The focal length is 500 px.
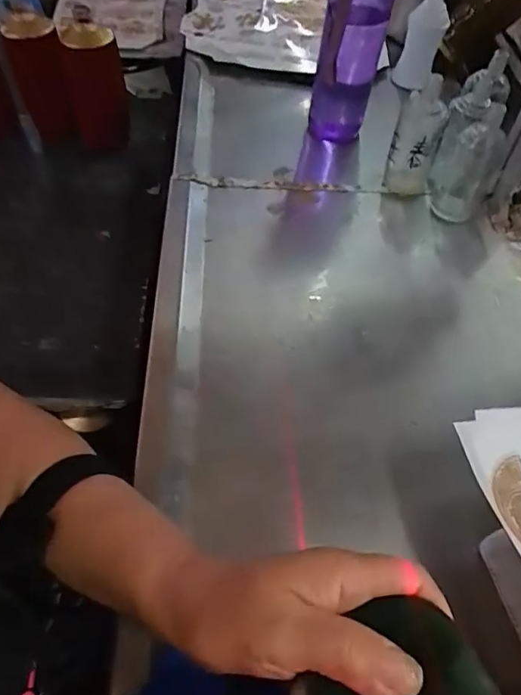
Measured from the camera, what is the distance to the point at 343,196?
597mm

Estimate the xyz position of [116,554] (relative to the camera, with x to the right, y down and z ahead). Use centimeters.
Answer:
(-7.3, 10.5, 25.4)

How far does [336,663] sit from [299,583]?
0.033m

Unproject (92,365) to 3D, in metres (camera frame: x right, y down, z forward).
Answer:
(-0.203, 0.022, 0.606)

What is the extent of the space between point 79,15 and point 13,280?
0.375 m

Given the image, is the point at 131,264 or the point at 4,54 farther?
the point at 4,54

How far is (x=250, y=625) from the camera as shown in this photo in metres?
0.214

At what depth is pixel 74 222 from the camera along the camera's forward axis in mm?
744

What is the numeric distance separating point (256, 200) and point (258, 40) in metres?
0.347

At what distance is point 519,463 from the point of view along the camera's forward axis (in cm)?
32.6

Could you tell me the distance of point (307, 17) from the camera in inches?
33.98

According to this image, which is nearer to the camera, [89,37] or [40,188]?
[89,37]

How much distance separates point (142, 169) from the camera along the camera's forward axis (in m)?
0.795

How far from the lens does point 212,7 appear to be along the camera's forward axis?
0.822m

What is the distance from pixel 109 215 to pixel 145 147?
185 mm

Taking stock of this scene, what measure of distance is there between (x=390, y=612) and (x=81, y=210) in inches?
27.80

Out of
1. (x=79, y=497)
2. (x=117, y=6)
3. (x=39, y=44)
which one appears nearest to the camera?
(x=79, y=497)

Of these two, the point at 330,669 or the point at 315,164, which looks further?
the point at 315,164

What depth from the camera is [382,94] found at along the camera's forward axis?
0.746m

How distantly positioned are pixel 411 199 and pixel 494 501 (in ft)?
1.345

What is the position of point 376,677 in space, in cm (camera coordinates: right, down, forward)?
(4.7, 13.3, 20.3)

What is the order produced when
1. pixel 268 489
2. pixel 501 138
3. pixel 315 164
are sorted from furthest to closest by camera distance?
pixel 315 164, pixel 501 138, pixel 268 489

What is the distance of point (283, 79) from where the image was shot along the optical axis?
723 mm
